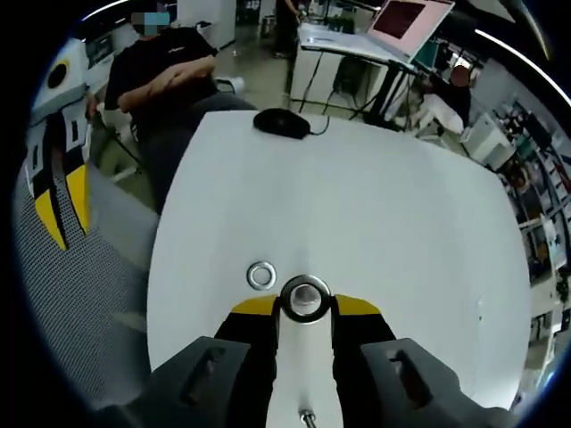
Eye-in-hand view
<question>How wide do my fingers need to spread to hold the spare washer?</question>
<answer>about 3.7 cm</answer>
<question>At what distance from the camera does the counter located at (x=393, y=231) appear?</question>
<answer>about 27.7 cm</answer>
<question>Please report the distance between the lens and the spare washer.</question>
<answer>about 22.1 cm</answer>
